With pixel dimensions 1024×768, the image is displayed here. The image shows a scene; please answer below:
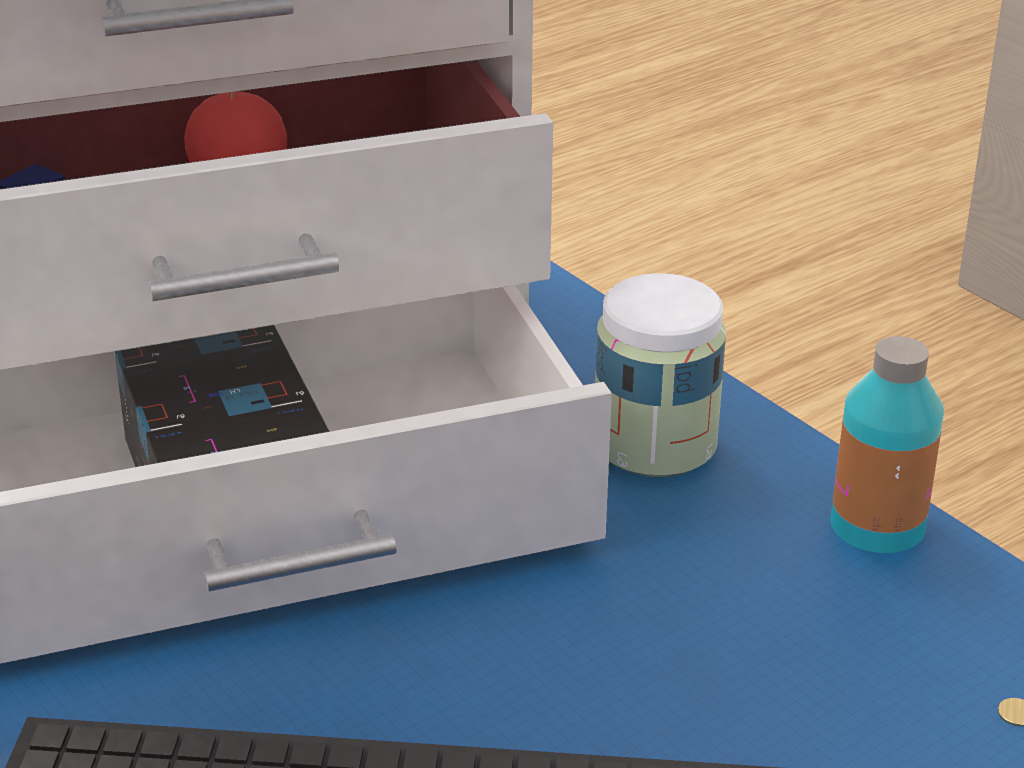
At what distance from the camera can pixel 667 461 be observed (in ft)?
3.864

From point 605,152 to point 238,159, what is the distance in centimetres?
249.0

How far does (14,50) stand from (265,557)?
0.306m

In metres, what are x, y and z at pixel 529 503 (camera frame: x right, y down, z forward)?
(0.010, 0.068, 1.082)

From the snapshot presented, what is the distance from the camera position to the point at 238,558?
1.035 meters

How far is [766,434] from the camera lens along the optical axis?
1.232 meters

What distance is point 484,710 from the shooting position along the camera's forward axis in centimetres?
101.4

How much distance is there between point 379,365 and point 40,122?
0.267m

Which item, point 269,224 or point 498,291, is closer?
point 269,224

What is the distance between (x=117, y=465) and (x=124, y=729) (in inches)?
9.34

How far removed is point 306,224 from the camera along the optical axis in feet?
3.472

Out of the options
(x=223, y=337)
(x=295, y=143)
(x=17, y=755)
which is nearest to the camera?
(x=17, y=755)

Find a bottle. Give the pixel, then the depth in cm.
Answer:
[888,451], 109.0 cm

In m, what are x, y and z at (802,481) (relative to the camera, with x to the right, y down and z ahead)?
(0.181, 0.061, 1.189)

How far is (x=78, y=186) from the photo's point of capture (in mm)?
1004

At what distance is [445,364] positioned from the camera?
127.0cm

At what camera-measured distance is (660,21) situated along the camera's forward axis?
157.57 inches

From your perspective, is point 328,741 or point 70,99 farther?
point 70,99
